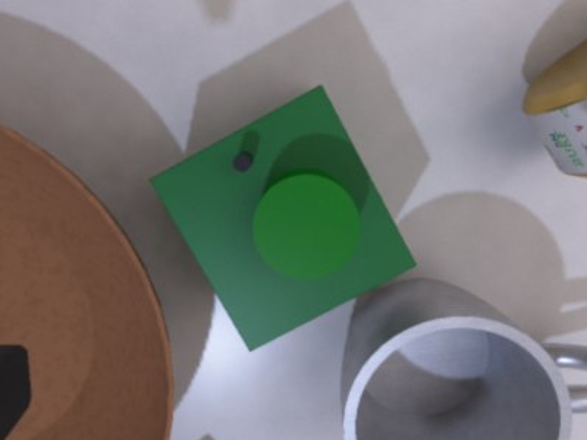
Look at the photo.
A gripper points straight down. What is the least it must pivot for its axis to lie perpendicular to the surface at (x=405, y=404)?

0 degrees

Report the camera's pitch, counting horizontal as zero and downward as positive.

80 degrees

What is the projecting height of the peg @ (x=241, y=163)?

0.5 inches

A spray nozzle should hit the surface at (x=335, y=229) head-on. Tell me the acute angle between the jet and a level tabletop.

90 degrees

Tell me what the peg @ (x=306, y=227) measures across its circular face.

1.3 inches

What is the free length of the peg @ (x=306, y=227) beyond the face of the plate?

0.8 inches

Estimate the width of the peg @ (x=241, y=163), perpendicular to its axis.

0.2 inches

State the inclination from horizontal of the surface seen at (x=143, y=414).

52 degrees

